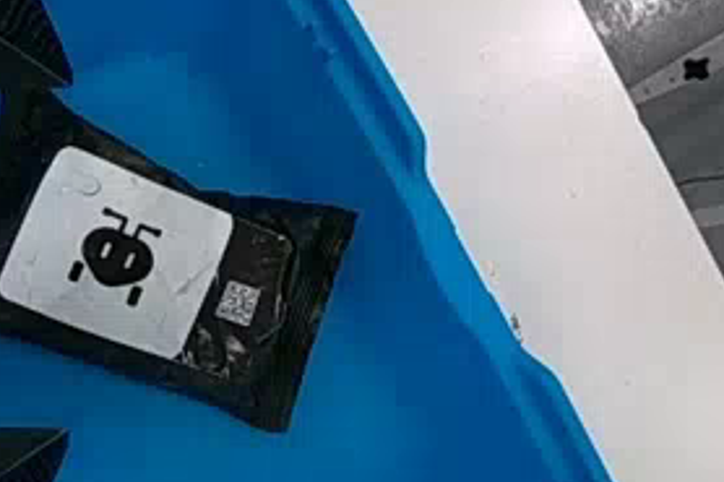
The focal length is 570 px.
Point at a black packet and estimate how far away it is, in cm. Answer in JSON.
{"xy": [165, 280], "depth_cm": 19.3}
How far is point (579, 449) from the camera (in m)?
0.192
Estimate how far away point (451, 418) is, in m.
0.227
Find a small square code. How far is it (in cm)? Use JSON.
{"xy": [238, 306], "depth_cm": 20.1}
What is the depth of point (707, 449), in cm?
31.0
